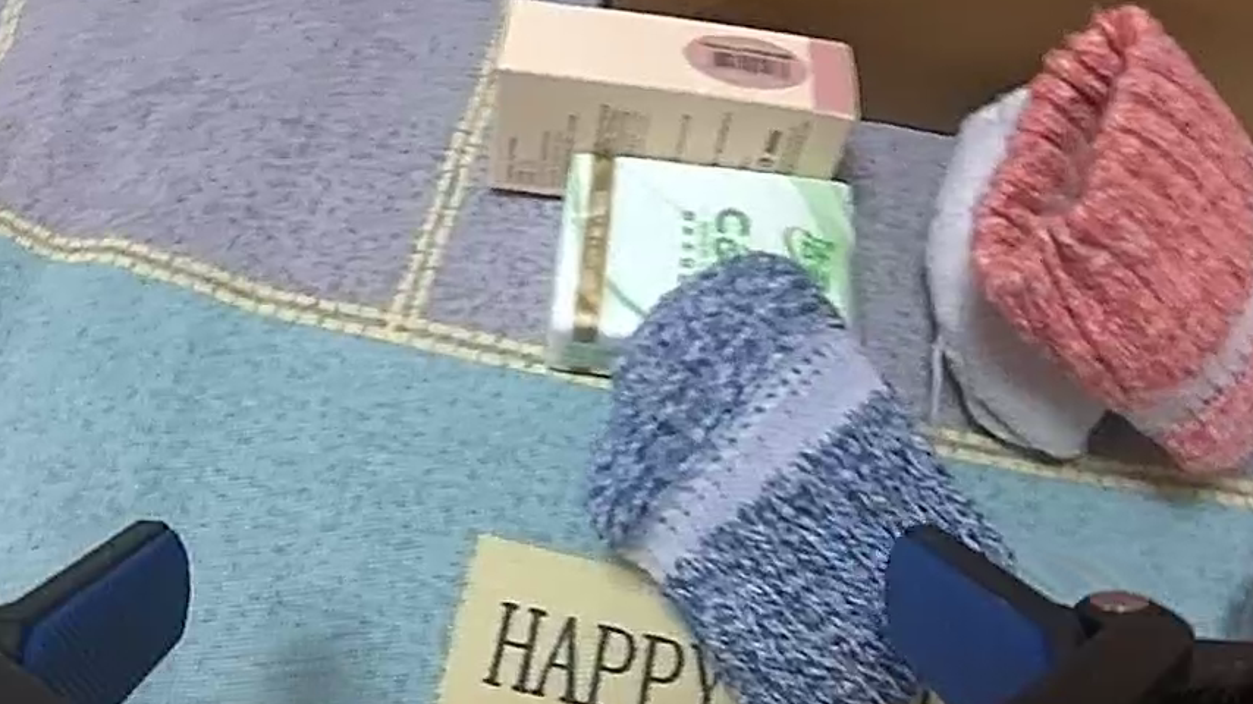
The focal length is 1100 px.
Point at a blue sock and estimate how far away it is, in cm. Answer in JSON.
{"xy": [769, 508], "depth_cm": 17.3}
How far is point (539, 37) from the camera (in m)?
0.234
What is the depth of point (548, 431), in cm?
22.4
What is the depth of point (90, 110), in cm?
27.2
